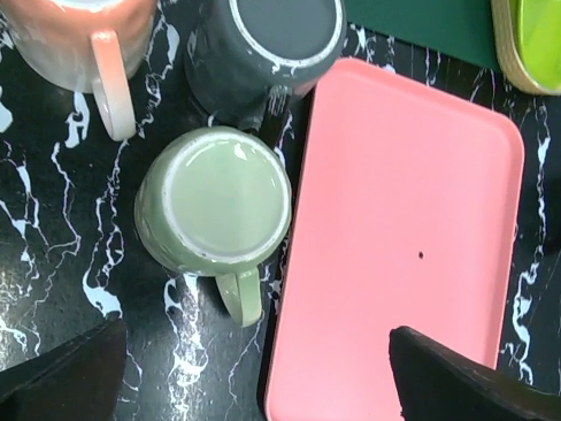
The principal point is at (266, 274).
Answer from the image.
Query: Estimate the offset from the camera to the mug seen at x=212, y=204 in cm, expressed along x right, y down, z forward.
Result: (-2.9, -3.7, 23.9)
